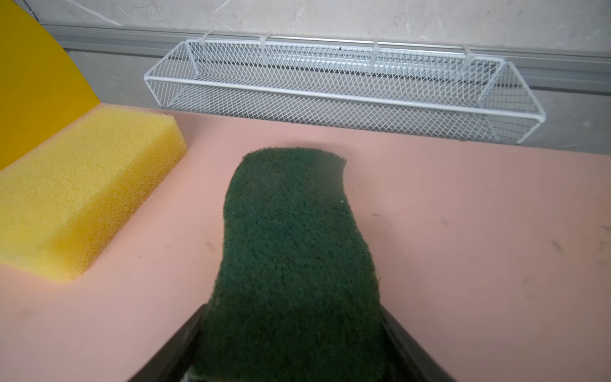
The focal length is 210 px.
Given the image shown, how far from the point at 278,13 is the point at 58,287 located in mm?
349

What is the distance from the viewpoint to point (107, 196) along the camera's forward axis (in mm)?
121

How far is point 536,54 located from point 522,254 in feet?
0.915

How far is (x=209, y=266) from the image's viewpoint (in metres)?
0.117

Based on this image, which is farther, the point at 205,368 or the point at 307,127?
the point at 307,127

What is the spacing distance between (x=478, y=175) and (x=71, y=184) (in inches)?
10.28

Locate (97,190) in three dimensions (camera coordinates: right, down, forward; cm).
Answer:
(-10.6, 0.0, 11.7)

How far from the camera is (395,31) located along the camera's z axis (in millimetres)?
278

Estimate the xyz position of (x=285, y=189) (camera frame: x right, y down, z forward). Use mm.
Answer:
(-3, -1, 114)

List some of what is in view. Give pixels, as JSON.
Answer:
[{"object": "wavy dark green scourer", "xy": [290, 231]}]

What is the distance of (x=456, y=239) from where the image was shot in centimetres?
12.3

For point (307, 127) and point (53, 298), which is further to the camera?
point (307, 127)

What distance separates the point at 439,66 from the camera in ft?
0.886

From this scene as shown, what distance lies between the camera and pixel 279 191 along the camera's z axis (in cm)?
11.3

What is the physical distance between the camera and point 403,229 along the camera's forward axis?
12.8cm

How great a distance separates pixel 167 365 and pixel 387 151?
176 millimetres

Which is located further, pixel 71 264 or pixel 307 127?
pixel 307 127

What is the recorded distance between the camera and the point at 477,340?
93mm
